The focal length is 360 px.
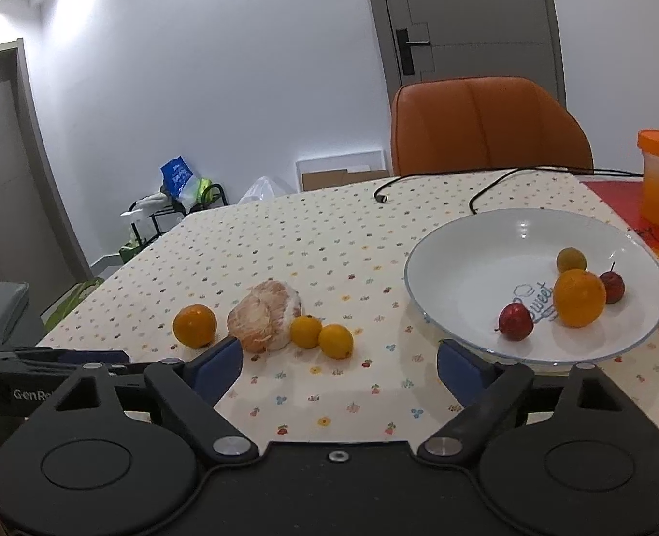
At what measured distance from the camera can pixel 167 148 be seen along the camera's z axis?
6.318ft

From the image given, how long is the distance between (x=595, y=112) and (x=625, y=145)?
26.0cm

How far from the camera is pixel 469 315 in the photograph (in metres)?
0.254

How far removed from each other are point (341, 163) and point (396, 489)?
1.786 m

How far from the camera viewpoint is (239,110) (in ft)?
5.685

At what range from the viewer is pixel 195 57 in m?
1.619

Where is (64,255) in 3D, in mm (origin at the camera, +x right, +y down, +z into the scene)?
(-2055, -78, 2254)

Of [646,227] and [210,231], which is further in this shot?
[210,231]

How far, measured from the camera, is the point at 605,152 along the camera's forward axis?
3.474 feet

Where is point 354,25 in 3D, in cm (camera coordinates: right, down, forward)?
(11.1, -112.2, 140.8)

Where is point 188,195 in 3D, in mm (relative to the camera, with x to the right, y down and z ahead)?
(-763, -383, 1825)

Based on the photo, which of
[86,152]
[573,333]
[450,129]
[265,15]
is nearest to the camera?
[573,333]

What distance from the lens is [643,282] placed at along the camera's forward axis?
0.195 meters

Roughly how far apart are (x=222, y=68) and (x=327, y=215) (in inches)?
62.18

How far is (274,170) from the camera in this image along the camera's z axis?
1.865 meters

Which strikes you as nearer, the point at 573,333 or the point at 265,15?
the point at 573,333

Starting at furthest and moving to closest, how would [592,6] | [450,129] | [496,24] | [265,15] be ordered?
[265,15] → [496,24] → [592,6] → [450,129]

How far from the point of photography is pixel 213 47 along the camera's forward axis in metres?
1.574

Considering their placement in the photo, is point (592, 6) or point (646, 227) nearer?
point (646, 227)

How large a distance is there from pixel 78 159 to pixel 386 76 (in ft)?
7.204

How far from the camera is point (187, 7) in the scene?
146.5 cm

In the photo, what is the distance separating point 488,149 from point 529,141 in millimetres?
96

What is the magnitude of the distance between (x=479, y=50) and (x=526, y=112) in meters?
0.982
